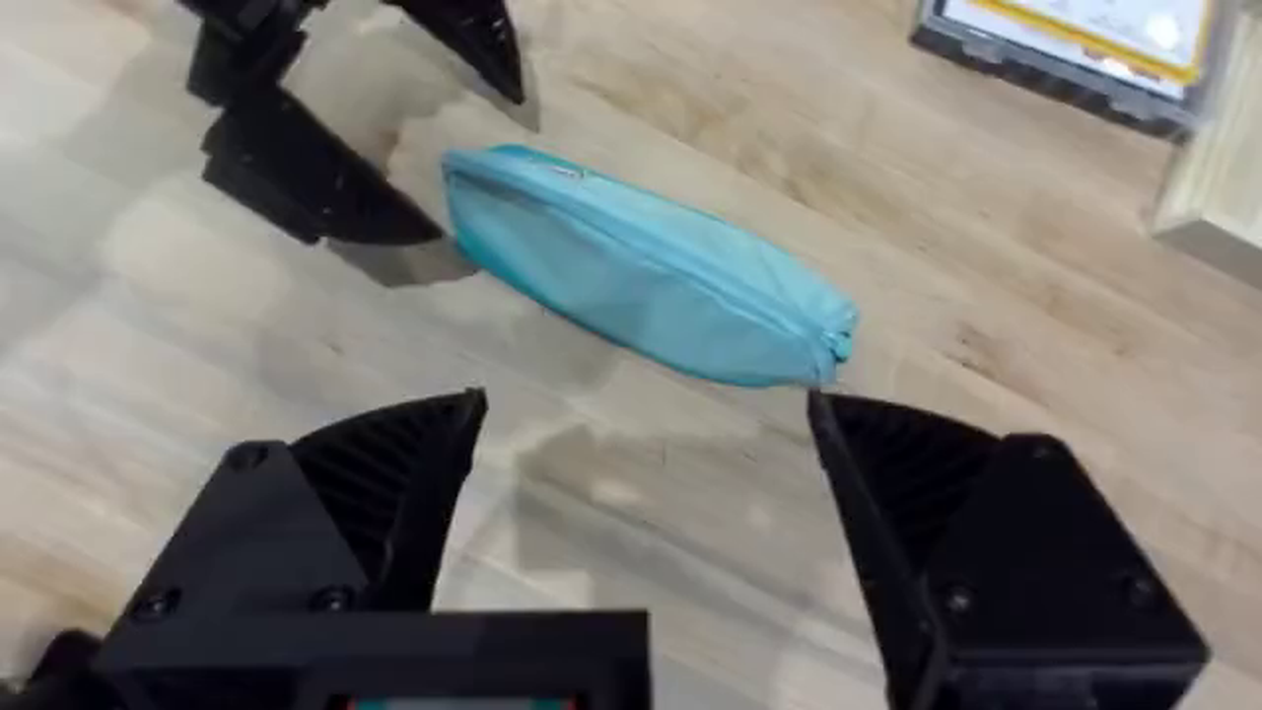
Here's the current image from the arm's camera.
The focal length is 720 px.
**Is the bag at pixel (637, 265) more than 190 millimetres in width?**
No.

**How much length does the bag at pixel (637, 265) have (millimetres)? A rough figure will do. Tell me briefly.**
Best guess, 232 millimetres.

